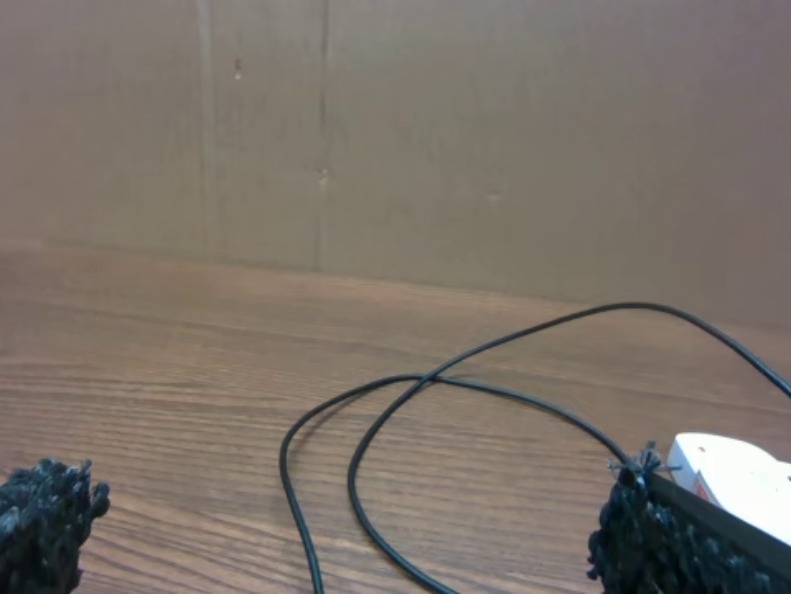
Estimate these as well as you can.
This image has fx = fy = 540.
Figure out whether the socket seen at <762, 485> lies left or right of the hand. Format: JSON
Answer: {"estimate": "right"}
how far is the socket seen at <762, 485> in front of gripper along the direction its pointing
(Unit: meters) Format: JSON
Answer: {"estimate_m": 0.142}
